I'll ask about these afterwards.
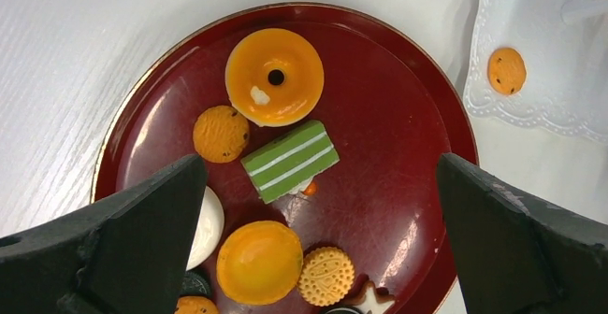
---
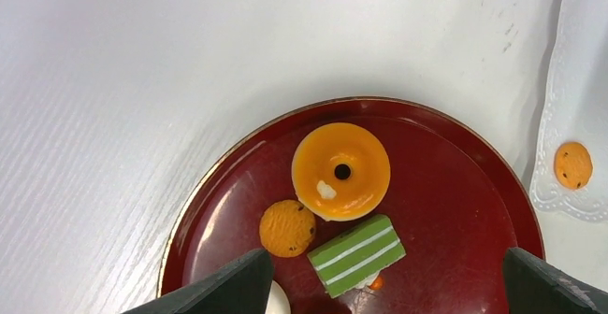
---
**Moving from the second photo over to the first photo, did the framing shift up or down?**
down

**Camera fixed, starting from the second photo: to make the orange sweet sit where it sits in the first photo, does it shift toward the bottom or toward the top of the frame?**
toward the top

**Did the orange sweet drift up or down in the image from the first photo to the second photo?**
down

